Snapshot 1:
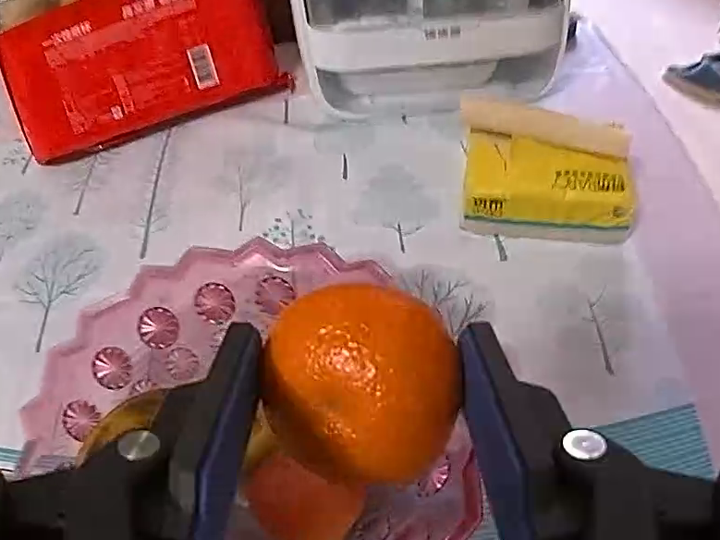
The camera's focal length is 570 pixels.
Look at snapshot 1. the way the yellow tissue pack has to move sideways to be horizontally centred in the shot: left.
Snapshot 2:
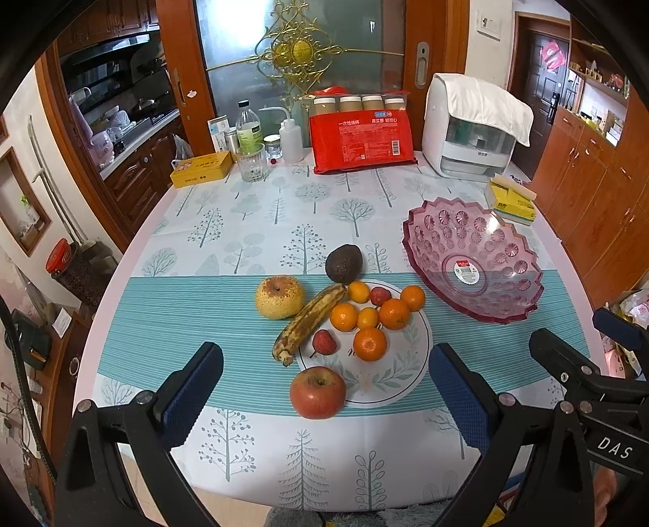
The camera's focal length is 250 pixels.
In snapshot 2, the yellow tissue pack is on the right.
